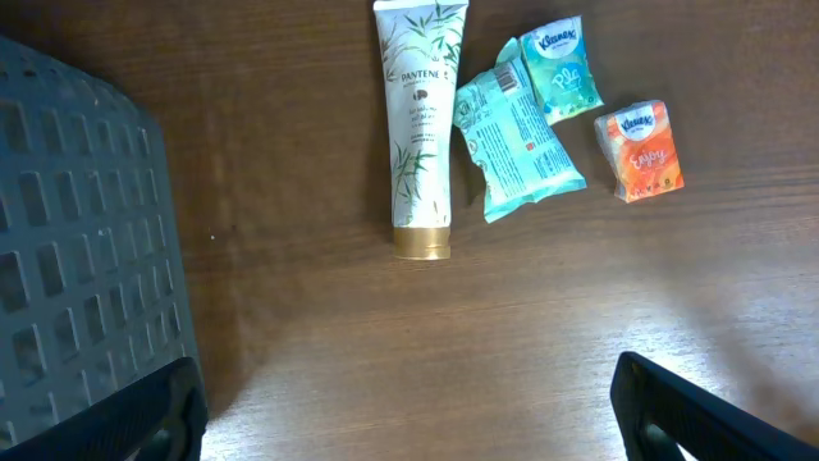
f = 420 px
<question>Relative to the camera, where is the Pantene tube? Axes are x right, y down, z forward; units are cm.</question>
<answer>(0.7, -7.9, 32.1)</answer>
